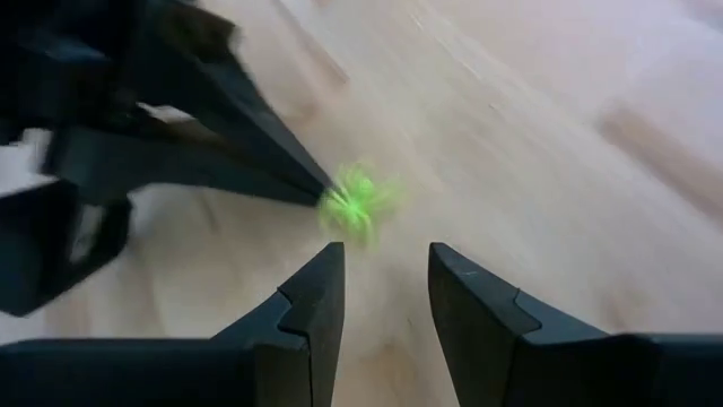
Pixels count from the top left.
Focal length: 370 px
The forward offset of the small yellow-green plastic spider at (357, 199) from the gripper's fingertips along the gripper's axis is 3 centimetres.
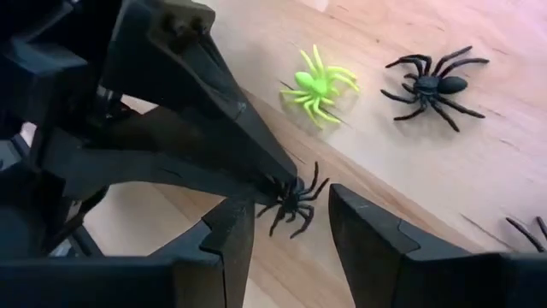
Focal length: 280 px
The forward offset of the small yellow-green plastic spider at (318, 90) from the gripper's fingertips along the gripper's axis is 2 centimetres.
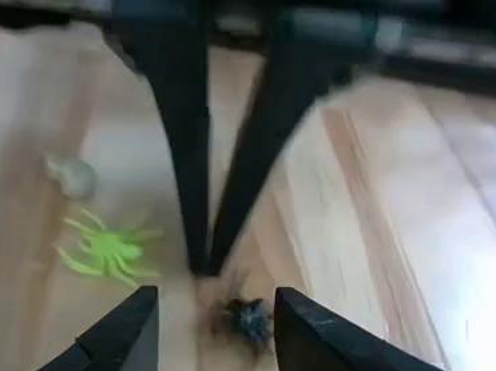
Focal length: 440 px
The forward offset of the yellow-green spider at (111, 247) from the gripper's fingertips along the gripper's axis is 4 centimetres.
